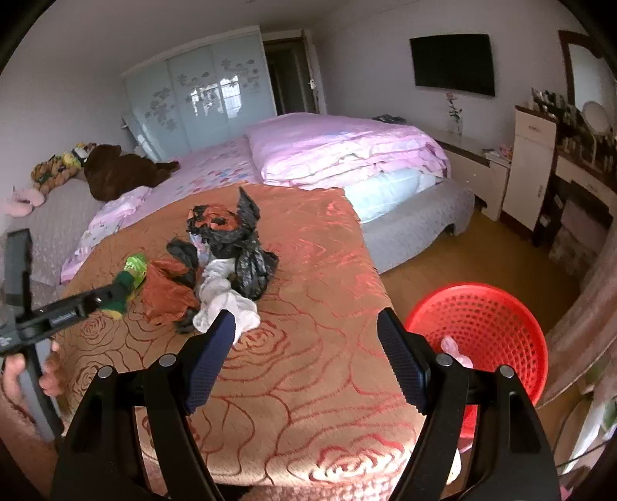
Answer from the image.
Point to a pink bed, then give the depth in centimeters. (339, 150), 81 centimeters
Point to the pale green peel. not in frame
